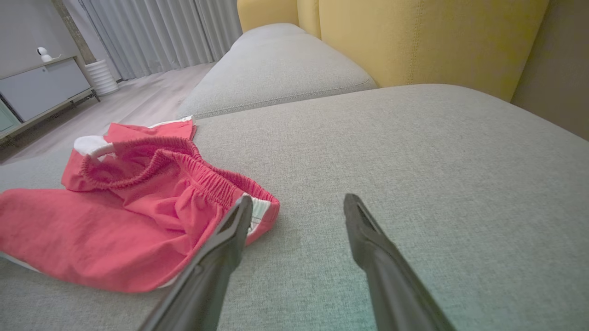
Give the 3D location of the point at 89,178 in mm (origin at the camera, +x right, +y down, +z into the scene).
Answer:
(-168, -4, 180)

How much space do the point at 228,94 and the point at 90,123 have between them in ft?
6.594

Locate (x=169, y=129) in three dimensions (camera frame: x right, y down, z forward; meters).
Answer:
(-0.183, -0.079, 0.328)

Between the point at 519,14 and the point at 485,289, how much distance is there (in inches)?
23.68

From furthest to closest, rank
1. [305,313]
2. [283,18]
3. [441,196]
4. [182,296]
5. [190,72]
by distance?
[190,72]
[283,18]
[441,196]
[305,313]
[182,296]

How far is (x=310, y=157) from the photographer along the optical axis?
9.39 inches

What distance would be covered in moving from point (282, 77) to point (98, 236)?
55.4 centimetres

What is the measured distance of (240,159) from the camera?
0.253 m

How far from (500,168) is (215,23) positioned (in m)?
3.760

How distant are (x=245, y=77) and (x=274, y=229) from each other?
582 mm

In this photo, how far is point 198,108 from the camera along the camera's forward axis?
571mm

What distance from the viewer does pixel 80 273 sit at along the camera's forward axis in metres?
0.145

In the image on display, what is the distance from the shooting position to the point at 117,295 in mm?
153

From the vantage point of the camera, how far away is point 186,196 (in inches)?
6.40

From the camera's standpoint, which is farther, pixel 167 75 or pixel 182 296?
pixel 167 75

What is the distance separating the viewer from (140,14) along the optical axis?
287.1 centimetres

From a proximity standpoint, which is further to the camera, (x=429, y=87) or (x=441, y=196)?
(x=429, y=87)

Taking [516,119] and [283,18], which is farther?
[283,18]

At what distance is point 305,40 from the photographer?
1.054 m

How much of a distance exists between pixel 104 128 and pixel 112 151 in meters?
2.018

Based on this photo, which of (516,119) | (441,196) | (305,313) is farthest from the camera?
(516,119)

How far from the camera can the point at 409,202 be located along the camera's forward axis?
18.0cm

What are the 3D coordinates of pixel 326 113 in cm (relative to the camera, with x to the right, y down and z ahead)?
(4.6, -10.2, 32.9)
